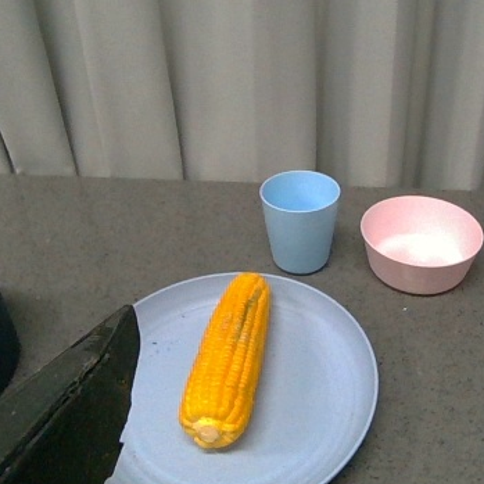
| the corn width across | 5 cm |
